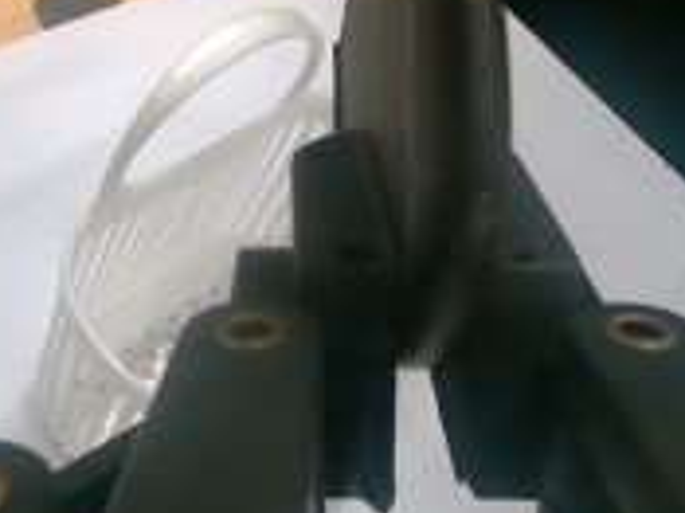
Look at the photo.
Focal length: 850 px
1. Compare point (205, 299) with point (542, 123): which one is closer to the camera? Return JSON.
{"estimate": "point (205, 299)"}
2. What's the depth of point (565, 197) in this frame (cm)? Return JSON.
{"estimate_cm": 47.6}
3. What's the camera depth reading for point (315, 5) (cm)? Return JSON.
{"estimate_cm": 46.7}
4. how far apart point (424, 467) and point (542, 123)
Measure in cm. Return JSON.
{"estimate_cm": 24.7}
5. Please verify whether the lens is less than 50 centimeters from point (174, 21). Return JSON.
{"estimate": true}
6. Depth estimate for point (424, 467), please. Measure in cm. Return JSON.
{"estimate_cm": 34.2}
